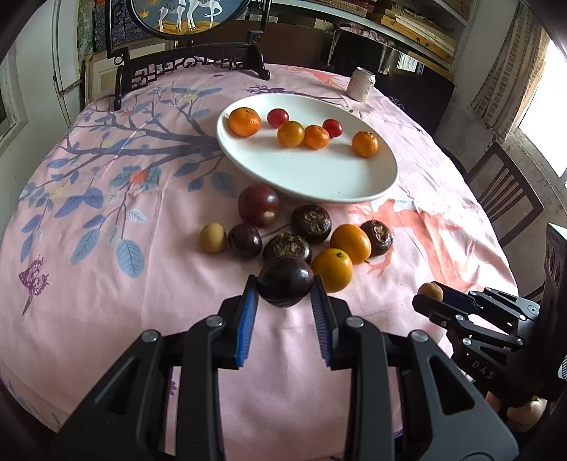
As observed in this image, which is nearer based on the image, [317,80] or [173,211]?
[173,211]

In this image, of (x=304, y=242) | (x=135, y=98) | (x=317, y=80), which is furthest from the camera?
(x=317, y=80)

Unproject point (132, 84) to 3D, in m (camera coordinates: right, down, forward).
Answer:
(-0.360, -0.334, 0.340)

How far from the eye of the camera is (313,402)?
0.399ft

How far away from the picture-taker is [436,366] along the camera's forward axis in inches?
1.96

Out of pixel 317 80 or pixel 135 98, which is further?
pixel 317 80

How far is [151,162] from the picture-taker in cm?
23.5

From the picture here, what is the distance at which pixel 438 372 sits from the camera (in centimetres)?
4.8

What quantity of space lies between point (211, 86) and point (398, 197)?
0.430m

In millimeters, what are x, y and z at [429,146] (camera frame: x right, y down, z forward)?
(352, -189, 414)

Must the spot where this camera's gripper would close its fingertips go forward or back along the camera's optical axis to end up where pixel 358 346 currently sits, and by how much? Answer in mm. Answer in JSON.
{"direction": "back", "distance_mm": 65}

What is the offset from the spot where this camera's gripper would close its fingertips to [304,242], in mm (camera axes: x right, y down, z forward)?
(18, -20, 52)

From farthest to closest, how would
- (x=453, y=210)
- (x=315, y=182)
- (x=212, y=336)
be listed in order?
(x=453, y=210), (x=315, y=182), (x=212, y=336)

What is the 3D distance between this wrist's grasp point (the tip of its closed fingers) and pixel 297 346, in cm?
6.3

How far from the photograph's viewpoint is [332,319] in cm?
8.1

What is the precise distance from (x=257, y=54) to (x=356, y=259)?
0.556m

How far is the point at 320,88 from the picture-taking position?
486mm

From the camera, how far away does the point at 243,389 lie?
0.397 feet

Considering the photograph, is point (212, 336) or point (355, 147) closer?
point (212, 336)

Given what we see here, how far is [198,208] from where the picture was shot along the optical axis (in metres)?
0.206

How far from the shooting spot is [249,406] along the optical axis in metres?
0.113

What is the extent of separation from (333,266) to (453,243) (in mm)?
226

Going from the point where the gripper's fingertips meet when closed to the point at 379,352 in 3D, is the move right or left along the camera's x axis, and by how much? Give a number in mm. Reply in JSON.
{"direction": "right", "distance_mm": 33}

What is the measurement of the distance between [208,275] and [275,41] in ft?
4.056

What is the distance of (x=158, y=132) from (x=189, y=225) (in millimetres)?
195

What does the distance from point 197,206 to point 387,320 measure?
0.710 feet

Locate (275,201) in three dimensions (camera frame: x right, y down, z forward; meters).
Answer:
(-0.007, -0.021, 0.195)
